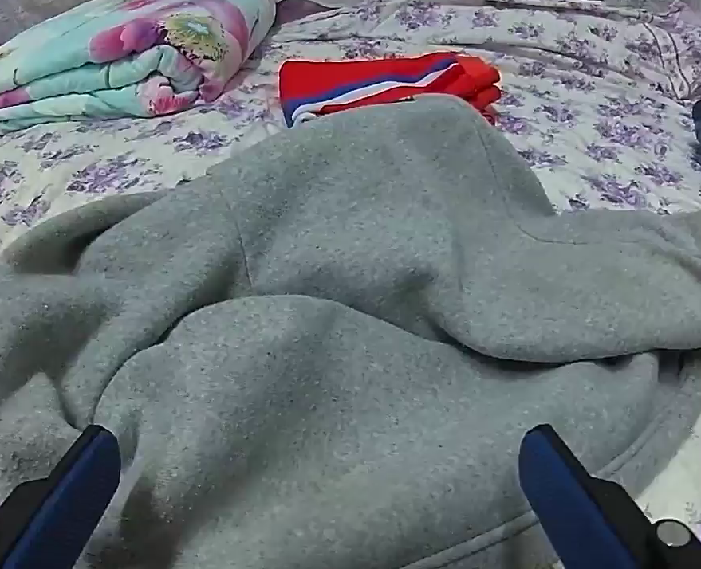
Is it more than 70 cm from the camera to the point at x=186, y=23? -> No.
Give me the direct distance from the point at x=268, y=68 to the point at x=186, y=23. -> ~17.0 cm.
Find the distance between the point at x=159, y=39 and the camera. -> ~47.8 cm.
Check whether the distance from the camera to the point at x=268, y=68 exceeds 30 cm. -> Yes.
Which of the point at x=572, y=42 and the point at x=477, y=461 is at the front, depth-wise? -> The point at x=477, y=461.
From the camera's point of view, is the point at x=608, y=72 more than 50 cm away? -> Yes.
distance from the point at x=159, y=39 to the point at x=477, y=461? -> ~53.1 cm.
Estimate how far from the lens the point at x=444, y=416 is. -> ~20.1 cm.
